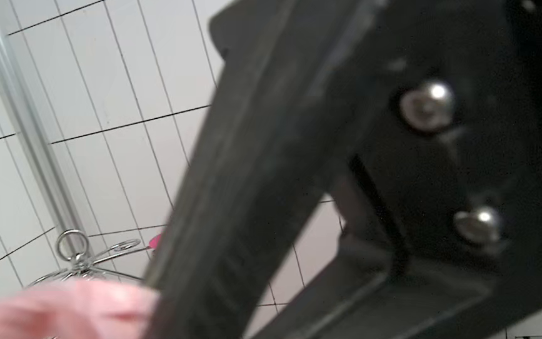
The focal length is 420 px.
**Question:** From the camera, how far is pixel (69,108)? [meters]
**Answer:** 0.710 meters

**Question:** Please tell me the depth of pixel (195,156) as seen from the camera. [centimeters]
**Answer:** 6.6 centimeters

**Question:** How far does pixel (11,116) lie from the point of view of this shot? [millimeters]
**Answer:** 700 millimeters

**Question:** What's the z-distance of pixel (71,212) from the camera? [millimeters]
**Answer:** 757 millimeters

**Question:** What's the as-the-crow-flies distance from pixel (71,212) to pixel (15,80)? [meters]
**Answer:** 0.221 meters

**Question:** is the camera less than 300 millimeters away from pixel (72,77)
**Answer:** No

